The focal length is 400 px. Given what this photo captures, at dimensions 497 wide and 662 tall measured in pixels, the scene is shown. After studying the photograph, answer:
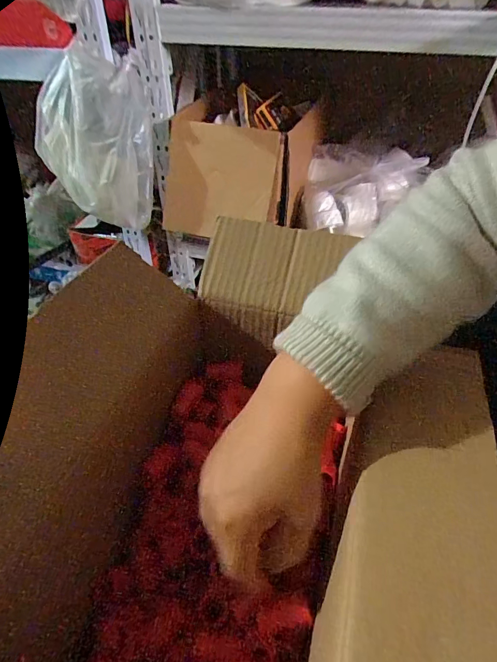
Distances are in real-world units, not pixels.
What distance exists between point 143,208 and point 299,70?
0.383 meters

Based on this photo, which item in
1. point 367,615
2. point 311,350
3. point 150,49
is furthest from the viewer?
point 150,49

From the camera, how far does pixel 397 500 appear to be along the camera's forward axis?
237mm

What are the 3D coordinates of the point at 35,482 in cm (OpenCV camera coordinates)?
(-18.4, 13.1, 34.4)

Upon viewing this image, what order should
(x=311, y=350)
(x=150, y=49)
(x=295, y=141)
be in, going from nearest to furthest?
(x=311, y=350)
(x=150, y=49)
(x=295, y=141)

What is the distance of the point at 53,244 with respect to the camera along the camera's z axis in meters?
1.056

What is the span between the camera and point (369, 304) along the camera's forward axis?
24.6 cm

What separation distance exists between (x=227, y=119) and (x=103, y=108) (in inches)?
9.36

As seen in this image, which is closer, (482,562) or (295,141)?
(482,562)

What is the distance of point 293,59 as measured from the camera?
68.5cm

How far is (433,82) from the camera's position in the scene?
2.382ft

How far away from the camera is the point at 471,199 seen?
24.6 cm

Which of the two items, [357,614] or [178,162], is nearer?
[357,614]

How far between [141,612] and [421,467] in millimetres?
247

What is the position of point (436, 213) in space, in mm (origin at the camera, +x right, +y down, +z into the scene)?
(119, -75, 253)

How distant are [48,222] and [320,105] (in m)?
0.720

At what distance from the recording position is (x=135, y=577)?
331 millimetres

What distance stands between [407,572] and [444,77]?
2.610 feet

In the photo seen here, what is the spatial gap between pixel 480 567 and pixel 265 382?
6.06 inches

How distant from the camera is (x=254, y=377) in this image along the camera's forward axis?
0.412m

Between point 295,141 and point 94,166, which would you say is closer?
point 94,166

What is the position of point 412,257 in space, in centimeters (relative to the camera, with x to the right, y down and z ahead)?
(10.4, -4.7, 25.2)

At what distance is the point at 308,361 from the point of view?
241mm
